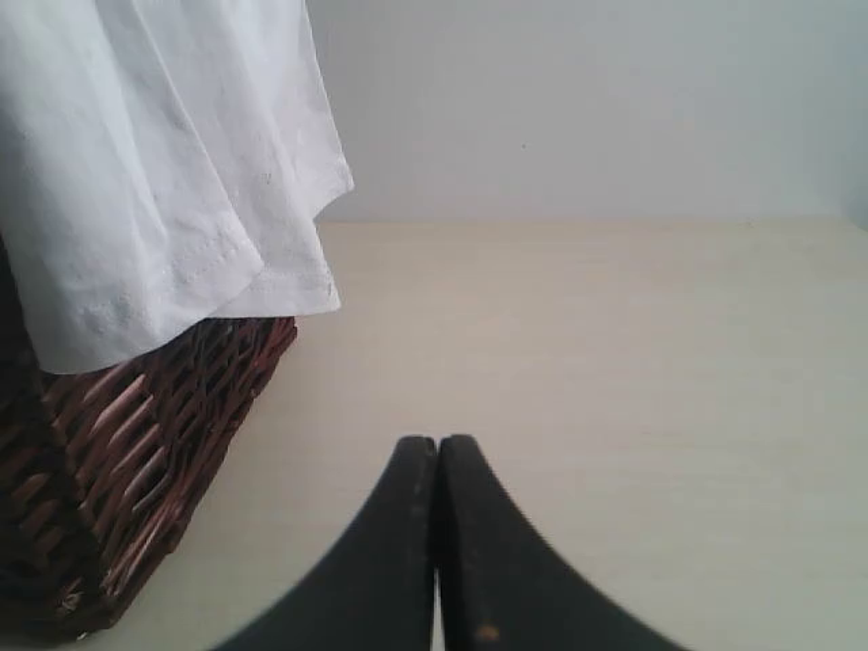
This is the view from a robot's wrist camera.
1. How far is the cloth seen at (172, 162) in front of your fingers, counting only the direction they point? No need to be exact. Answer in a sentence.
The approach-axis offset between the TCP and the cloth seen at (172, 162) is 0.12 meters.
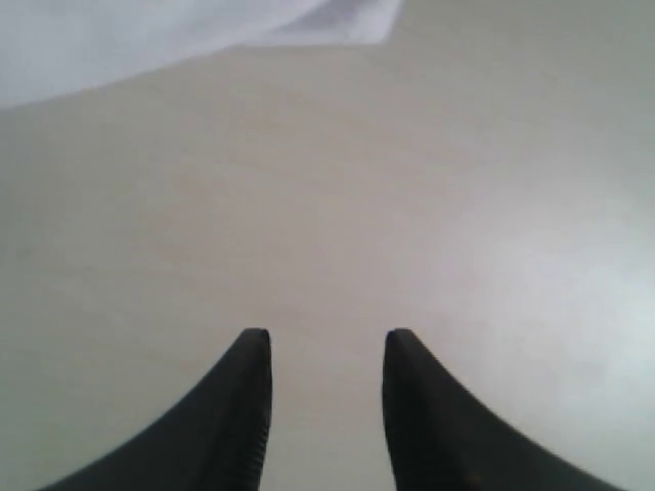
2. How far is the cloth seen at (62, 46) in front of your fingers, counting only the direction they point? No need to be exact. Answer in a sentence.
The approach-axis offset between the TCP and the cloth seen at (62, 46) is 0.08 meters.
